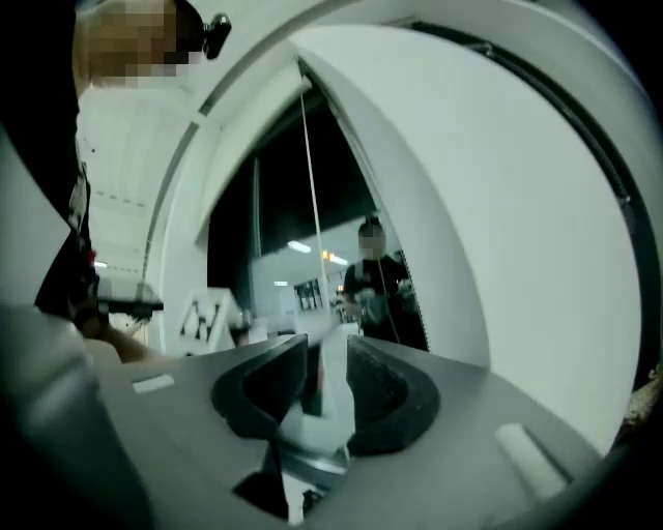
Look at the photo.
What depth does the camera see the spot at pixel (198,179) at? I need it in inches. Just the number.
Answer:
25.7
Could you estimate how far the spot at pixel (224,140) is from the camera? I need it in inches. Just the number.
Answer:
27.6
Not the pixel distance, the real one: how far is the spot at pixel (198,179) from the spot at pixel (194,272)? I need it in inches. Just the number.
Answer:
20.8
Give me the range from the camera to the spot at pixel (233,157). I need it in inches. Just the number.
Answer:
21.2
